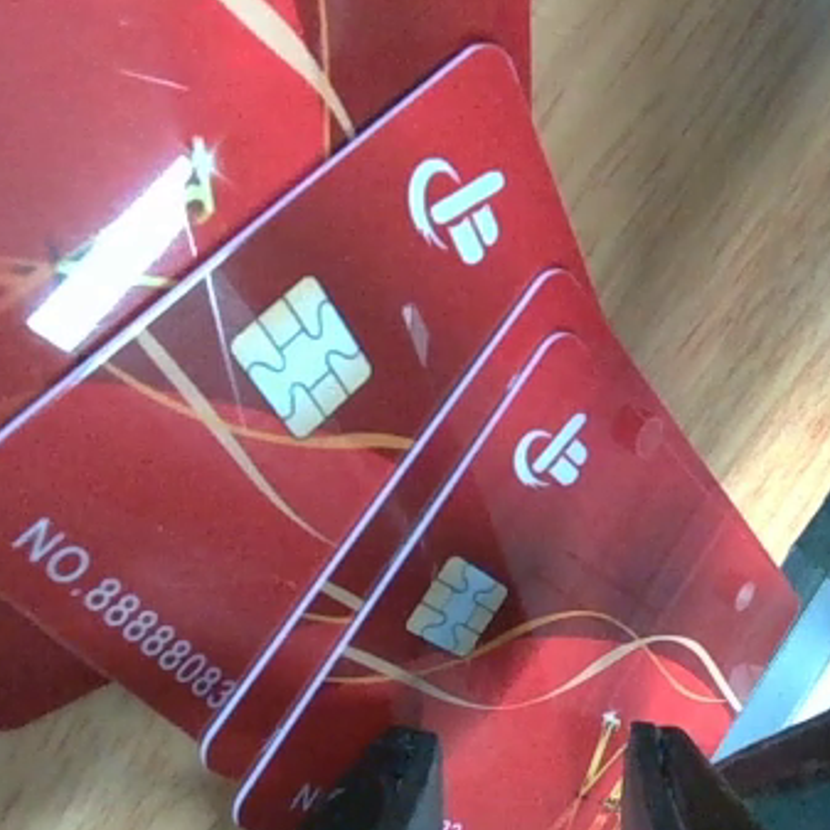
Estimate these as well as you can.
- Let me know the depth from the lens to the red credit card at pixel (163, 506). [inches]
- 2.7 inches
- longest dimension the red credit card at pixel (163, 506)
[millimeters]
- 56 millimeters
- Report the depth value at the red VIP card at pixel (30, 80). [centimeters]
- 5.4 centimeters
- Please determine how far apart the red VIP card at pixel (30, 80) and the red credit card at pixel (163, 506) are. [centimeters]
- 2.9 centimeters
